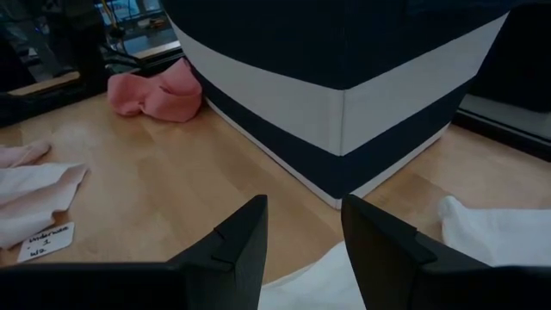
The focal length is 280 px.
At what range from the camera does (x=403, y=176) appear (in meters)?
0.331

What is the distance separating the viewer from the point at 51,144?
0.449m

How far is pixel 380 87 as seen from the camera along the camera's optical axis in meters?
0.219

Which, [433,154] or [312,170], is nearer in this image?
[312,170]

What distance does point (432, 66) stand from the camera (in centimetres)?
24.7

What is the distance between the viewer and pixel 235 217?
8.3 cm

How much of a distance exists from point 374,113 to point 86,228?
32.4 cm

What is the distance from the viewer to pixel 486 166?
332mm

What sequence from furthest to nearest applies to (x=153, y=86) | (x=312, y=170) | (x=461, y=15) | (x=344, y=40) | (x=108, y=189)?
(x=153, y=86) → (x=108, y=189) → (x=312, y=170) → (x=461, y=15) → (x=344, y=40)

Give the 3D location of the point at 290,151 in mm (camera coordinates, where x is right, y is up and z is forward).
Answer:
(10, 5, 308)

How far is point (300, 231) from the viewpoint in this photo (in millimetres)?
284

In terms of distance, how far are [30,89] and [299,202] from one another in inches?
24.38

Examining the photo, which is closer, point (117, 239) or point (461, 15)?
point (461, 15)

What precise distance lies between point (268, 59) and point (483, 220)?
247mm

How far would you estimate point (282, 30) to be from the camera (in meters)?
0.204

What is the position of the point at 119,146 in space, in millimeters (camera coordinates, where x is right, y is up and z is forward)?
(-246, 14, 425)

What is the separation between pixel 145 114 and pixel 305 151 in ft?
1.134
